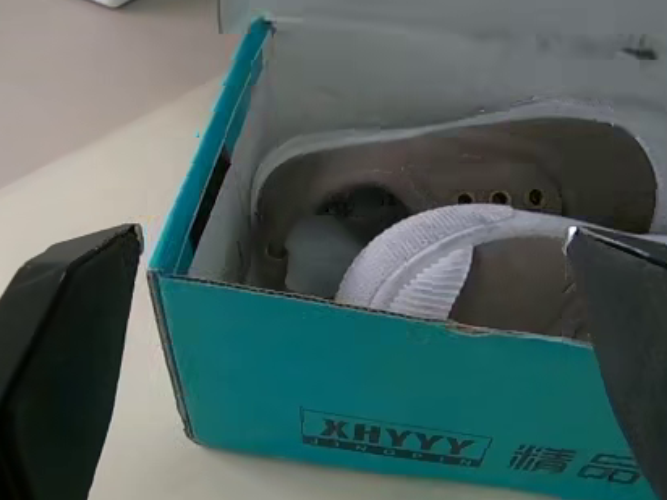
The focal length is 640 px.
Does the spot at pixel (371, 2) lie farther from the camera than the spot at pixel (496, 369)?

yep

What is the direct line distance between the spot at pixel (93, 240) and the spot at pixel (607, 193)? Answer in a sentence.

Measured point to point, the spot at pixel (93, 240) and the spot at pixel (607, 193) are 0.162 metres apart.

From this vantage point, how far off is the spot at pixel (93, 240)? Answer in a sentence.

The spot at pixel (93, 240) sits 0.090 metres from the camera.

